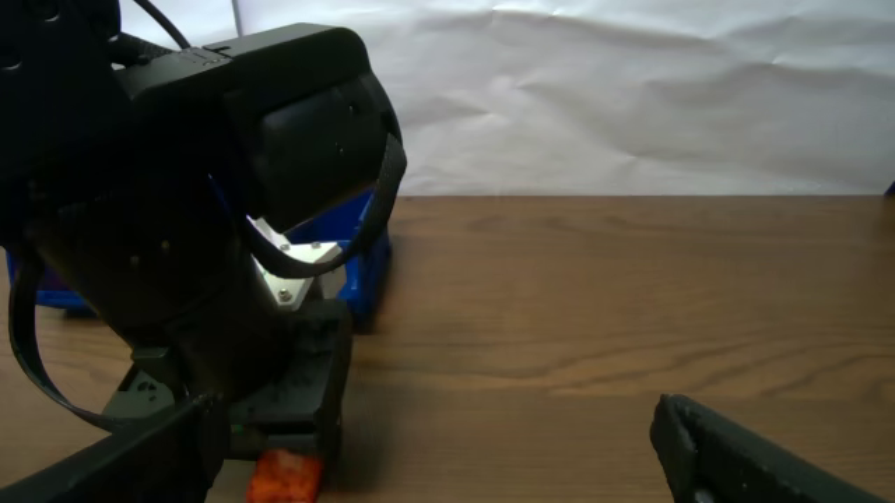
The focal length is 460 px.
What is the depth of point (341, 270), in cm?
30.0
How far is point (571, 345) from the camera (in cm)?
35.9
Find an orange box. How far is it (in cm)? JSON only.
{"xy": [287, 478], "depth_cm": 23.7}
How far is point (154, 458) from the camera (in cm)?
7.2
